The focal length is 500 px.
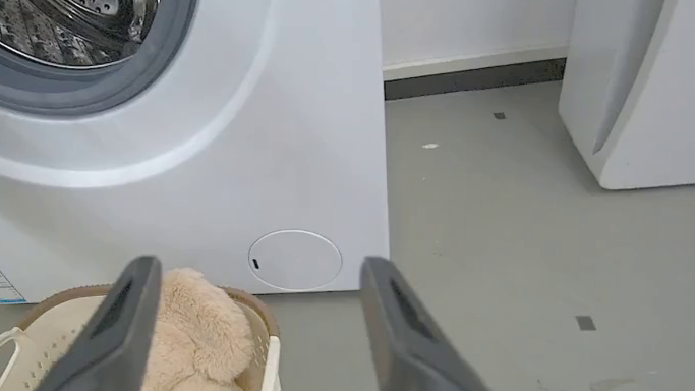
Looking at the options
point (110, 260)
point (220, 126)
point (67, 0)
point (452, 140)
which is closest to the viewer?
point (220, 126)

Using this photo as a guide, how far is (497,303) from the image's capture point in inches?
25.86

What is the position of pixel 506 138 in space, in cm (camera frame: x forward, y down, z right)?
(92.4, -9.3, 26.2)

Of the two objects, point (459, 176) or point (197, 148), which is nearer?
point (197, 148)

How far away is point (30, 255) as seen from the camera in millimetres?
595

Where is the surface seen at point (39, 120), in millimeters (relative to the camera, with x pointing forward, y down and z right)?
(487, -82, -324)

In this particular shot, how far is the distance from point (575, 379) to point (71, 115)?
1.988 ft

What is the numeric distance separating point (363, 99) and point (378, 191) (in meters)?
0.110

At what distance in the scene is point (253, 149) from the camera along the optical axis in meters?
0.500

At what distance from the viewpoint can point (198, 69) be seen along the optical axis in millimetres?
465

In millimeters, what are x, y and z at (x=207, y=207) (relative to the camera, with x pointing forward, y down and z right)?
(546, 12, -157)

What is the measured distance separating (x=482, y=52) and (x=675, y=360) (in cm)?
61.5

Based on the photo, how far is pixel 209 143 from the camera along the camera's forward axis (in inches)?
19.38

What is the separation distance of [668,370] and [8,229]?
0.774m

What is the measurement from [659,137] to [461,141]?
0.965 feet

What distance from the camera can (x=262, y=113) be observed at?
1.556ft

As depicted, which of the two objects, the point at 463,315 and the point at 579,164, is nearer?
the point at 463,315

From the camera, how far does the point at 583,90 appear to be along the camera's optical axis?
80.7 cm

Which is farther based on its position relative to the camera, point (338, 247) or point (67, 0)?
point (67, 0)

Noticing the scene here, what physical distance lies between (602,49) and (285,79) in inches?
18.87

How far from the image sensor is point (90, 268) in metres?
0.609

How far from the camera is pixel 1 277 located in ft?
2.046

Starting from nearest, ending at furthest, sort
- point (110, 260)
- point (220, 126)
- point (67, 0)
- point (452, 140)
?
point (220, 126), point (110, 260), point (67, 0), point (452, 140)
